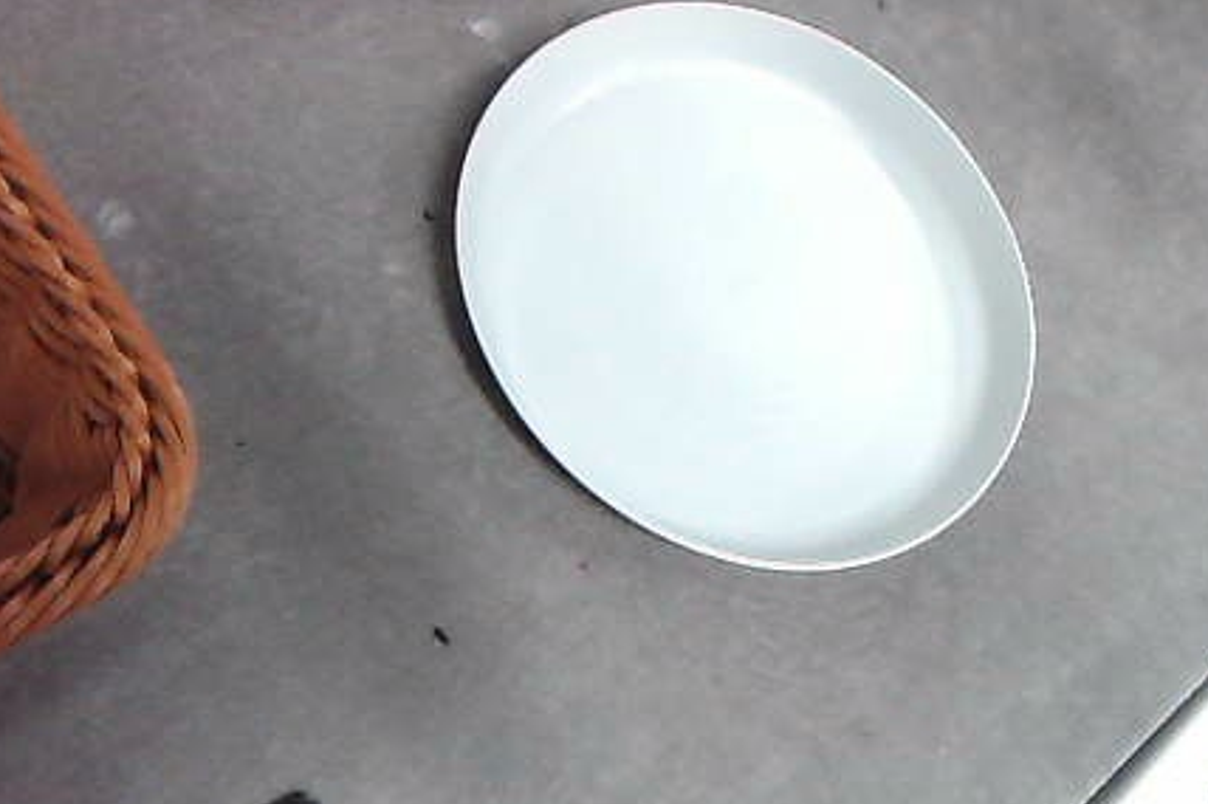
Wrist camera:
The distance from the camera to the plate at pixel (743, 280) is 40.0cm.
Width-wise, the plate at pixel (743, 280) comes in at 18.9cm.
